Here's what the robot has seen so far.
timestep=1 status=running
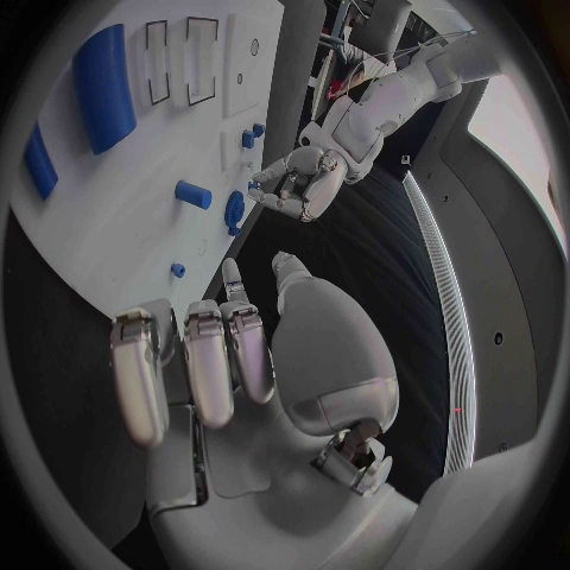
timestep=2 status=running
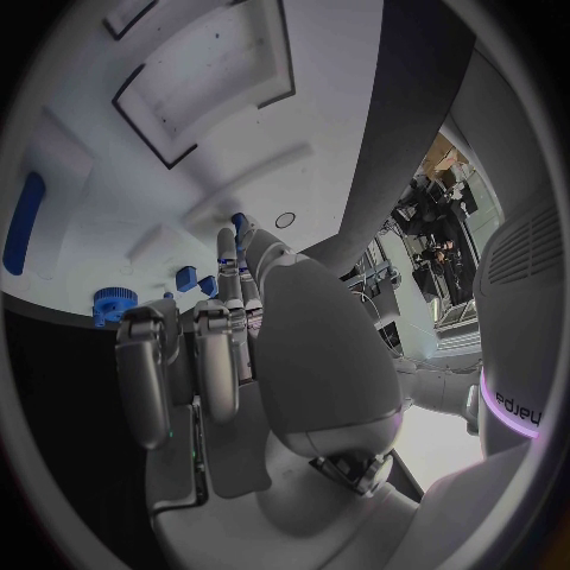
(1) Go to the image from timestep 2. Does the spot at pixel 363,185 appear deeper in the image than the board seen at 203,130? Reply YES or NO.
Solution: YES
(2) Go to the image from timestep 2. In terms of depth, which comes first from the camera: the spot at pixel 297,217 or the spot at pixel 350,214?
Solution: the spot at pixel 297,217
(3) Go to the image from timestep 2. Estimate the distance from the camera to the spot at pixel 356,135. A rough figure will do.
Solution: 99 mm
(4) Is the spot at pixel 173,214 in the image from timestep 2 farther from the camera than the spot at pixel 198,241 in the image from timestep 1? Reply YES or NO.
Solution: NO
